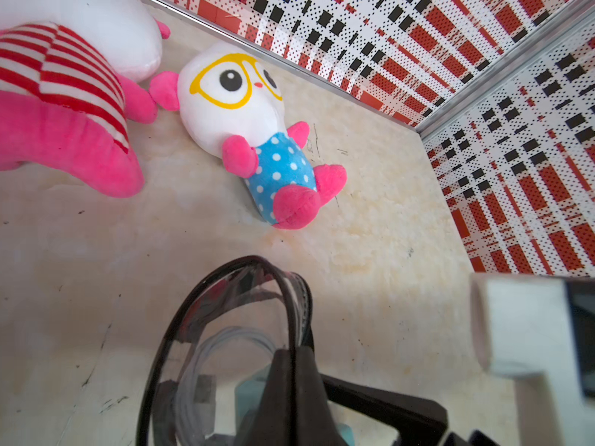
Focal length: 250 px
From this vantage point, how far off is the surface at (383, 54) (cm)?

roughly 52 cm

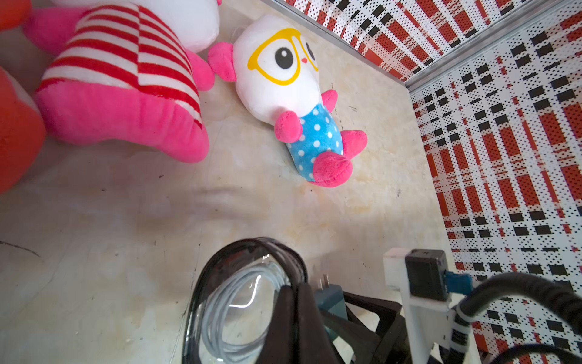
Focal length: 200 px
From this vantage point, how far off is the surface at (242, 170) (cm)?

roughly 24 cm

